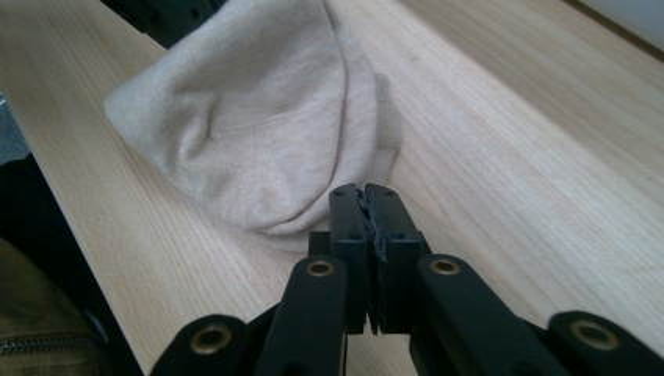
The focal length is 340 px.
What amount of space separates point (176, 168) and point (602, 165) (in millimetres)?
153

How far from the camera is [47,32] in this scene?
186mm

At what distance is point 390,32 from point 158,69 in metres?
0.10

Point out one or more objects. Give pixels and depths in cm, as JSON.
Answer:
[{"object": "cloth", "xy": [259, 127], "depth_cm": 12.0}]

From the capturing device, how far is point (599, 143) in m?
0.12

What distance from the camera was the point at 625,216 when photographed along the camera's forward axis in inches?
4.49

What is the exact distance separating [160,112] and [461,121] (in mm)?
110

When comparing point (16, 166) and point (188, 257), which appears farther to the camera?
point (16, 166)

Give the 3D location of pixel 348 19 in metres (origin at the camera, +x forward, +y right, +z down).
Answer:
(0.155, 0.008, -0.077)

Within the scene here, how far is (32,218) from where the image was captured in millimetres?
252

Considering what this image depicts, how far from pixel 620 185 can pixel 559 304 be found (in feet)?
0.15

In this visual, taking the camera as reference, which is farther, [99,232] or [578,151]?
[99,232]

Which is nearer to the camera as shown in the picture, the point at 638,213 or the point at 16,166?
the point at 638,213

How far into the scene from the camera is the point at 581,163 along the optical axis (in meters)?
0.12

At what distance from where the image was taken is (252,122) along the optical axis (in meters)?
0.12

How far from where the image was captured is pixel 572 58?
0.437ft

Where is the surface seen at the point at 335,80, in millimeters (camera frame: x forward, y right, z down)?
(126, 2, -39)

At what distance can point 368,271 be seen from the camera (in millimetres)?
70
